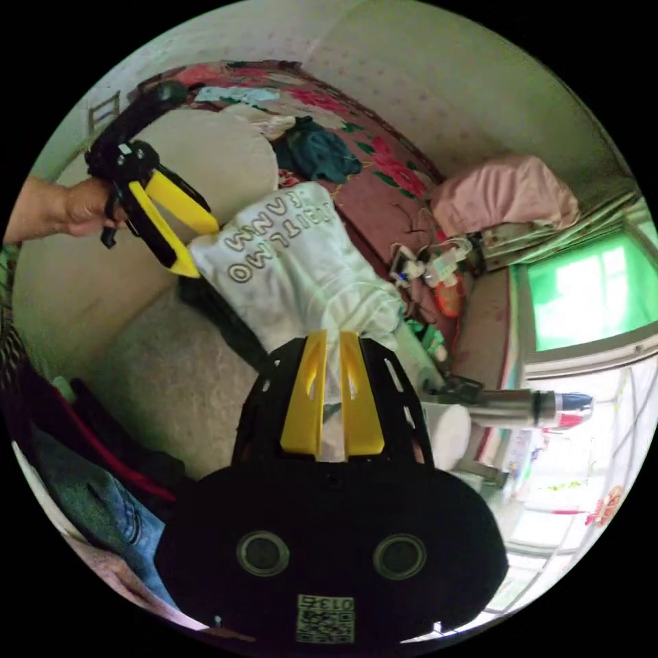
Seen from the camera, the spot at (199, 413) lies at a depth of 40 cm.
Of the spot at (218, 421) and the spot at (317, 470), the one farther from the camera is the spot at (218, 421).
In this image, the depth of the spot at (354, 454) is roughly 6 cm.
